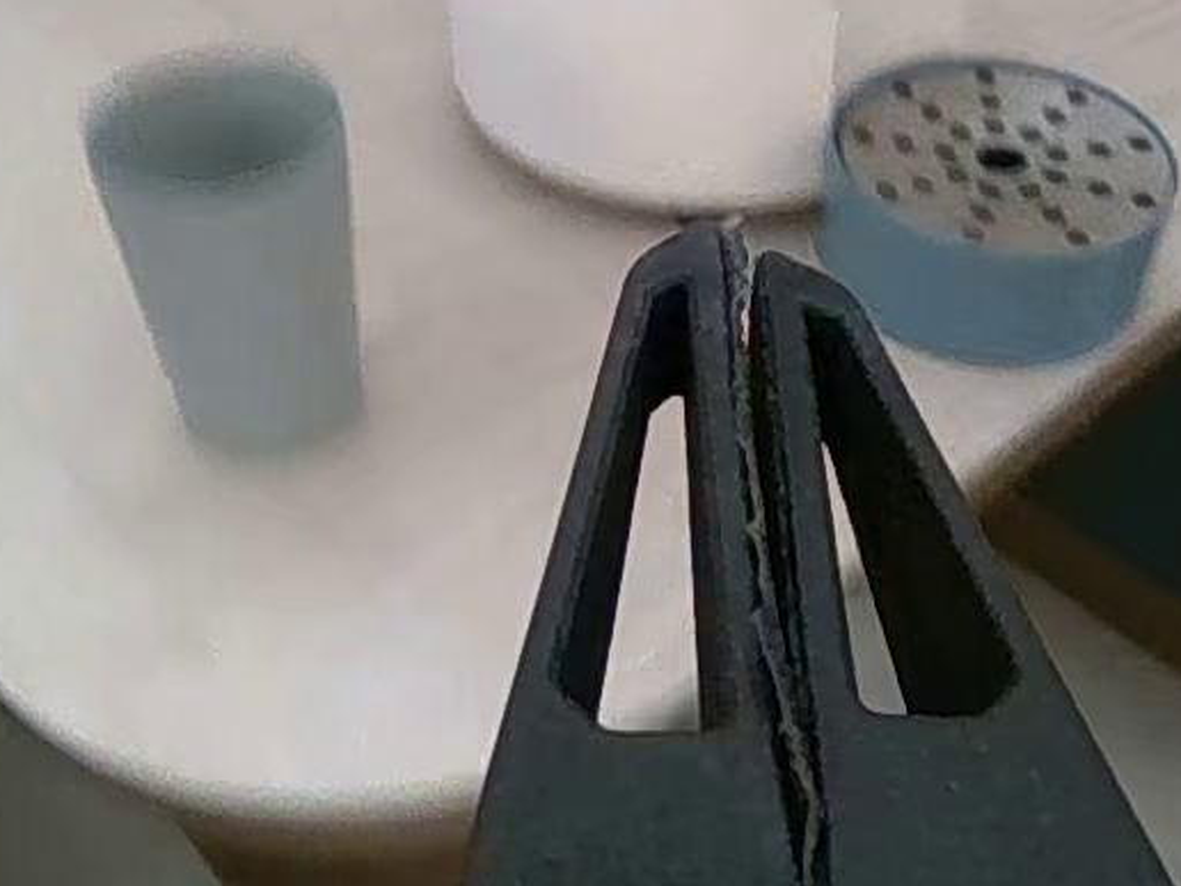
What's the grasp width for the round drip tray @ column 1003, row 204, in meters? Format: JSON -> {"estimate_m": 0.116}
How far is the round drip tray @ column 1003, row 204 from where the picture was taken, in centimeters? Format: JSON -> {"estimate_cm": 52.9}
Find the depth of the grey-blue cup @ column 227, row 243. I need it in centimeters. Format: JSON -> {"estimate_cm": 43.5}
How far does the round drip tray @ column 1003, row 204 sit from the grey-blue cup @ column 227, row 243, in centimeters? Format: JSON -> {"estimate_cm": 26.8}
